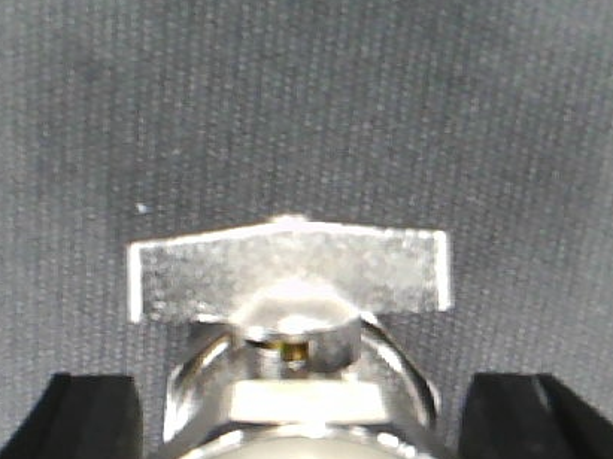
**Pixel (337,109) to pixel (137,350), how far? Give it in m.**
0.070

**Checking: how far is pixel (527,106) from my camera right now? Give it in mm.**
156

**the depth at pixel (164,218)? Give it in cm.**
15.8

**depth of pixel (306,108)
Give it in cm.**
15.4

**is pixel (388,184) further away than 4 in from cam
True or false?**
True

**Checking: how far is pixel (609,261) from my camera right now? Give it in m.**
0.166

